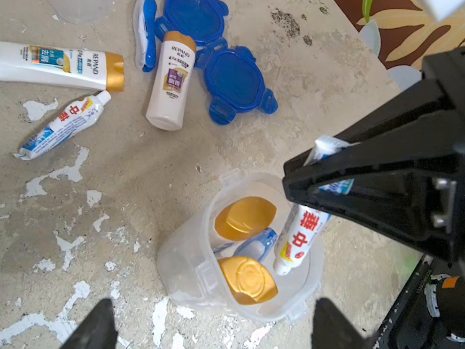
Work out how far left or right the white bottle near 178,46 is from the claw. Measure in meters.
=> Left by 0.043 m.
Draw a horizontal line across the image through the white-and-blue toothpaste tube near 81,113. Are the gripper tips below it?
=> Yes.
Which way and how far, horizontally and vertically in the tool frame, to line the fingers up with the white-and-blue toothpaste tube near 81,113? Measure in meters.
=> Left by 0.129 m / down by 0.030 m.
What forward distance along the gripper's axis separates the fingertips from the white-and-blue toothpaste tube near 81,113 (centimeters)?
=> 22.2 cm.
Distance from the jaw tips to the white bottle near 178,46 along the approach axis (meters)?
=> 0.315 m.
